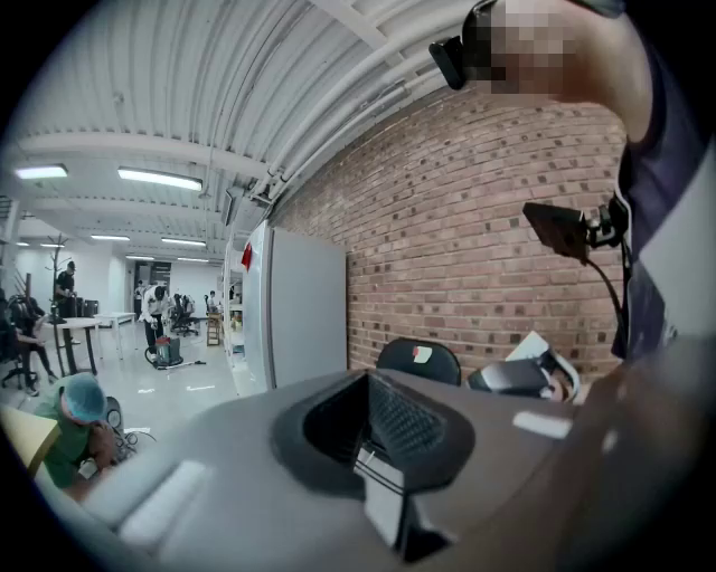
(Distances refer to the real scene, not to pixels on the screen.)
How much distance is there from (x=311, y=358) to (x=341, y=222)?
100.1cm

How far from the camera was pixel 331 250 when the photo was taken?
3.483 ft

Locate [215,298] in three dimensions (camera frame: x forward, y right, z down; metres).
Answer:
(4.063, -4.305, 0.394)

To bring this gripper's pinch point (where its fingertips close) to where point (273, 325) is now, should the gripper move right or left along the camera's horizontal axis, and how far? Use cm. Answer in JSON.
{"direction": "left", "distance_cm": 43.8}

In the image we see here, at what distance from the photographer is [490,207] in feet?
1.985

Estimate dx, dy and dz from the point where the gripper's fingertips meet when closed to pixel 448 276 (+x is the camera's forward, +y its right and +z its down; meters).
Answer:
(0.631, 0.393, -0.096)

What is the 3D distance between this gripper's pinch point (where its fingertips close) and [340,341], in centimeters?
102.6

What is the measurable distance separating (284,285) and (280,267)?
94 mm

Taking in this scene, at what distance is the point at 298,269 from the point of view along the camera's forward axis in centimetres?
88.0

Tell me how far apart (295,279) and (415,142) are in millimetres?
1113

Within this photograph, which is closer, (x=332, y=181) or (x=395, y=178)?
(x=395, y=178)

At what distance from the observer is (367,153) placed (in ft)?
3.726

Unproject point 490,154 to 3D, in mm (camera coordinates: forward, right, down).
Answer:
(574, 619, -632)

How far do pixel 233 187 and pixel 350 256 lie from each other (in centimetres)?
250.9

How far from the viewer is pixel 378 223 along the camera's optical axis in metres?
1.034

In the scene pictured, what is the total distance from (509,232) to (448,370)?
64.8 centimetres

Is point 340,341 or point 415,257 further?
point 340,341

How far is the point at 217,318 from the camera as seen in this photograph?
318.2 centimetres

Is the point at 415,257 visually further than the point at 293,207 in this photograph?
No

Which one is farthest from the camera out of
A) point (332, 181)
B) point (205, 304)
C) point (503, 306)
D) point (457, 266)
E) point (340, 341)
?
point (205, 304)

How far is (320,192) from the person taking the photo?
1.552 meters

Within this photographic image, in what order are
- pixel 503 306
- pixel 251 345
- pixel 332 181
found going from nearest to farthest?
pixel 503 306 < pixel 251 345 < pixel 332 181

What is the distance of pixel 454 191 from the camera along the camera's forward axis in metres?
0.714

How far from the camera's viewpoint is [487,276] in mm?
623

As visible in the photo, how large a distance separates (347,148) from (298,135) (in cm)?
46.0

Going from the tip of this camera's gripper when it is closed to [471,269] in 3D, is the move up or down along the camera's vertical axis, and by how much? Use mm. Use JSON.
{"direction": "up", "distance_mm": 123}

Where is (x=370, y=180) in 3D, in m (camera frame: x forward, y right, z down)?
(1.097, 0.063, -0.753)
